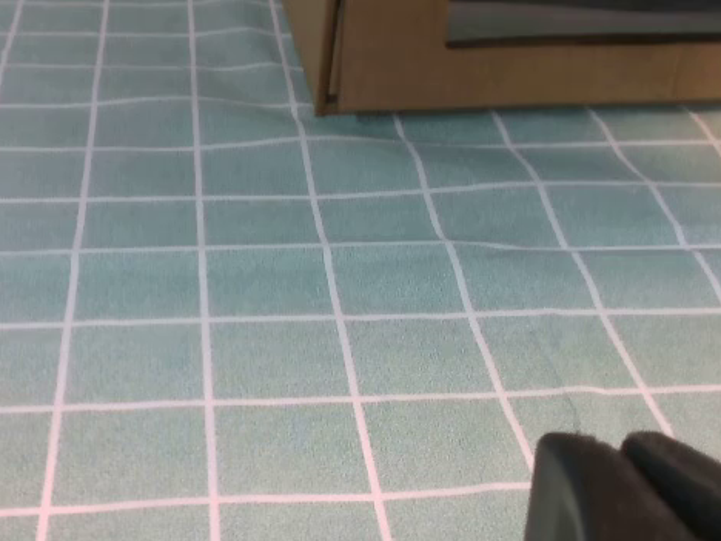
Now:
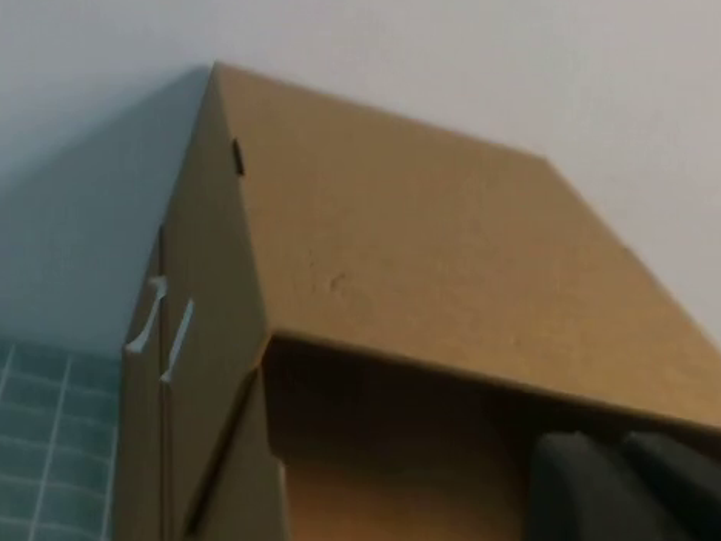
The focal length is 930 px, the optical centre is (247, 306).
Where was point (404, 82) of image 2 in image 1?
out of view
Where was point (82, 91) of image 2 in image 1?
out of view
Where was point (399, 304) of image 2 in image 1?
out of view
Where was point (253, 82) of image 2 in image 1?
out of view
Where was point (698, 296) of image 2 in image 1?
out of view
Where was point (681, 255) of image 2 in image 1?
out of view
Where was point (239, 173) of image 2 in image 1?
out of view
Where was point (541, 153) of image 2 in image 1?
out of view
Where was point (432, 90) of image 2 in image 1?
out of view
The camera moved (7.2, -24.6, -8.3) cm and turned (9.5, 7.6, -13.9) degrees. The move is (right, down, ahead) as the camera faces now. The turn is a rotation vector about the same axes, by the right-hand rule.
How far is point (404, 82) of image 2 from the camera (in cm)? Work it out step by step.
Same point in image 1: out of view, so can't triangulate
Estimated depth ≈ 66.0 cm
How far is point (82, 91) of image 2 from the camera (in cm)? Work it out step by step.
Same point in image 1: out of view, so can't triangulate
Estimated depth ≈ 65.6 cm
